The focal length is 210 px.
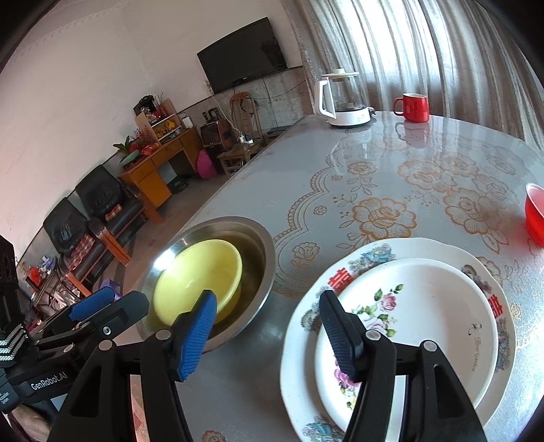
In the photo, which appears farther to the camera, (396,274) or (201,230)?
(201,230)

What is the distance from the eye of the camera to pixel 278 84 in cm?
164.3

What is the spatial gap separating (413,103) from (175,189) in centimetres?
295.0

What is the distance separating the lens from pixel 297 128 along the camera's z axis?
62.5 centimetres

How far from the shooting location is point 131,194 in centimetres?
215.5

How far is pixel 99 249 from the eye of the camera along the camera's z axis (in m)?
1.718

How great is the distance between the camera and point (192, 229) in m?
0.263

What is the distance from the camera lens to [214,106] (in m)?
2.145

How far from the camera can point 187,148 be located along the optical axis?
8.339 ft

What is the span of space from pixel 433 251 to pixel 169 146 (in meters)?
2.877

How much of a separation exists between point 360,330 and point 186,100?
3.098 m

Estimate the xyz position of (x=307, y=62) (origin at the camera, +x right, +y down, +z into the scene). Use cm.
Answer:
(34.2, -147.3, 127.8)

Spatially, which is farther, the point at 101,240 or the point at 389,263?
the point at 101,240

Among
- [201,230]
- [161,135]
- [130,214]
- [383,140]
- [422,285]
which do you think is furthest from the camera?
[161,135]

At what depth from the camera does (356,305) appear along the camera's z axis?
0.152 meters

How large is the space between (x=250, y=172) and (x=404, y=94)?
53.2cm

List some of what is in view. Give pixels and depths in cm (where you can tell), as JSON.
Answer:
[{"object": "smaller round plate", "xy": [425, 316], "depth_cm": 13.0}, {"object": "red mug", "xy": [413, 107], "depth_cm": 41.0}, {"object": "translucent red plastic bowl", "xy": [535, 212]}, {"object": "white kettle", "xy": [343, 102], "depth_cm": 47.7}]

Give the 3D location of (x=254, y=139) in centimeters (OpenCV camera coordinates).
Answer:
(-12.7, -105.4, 209.0)
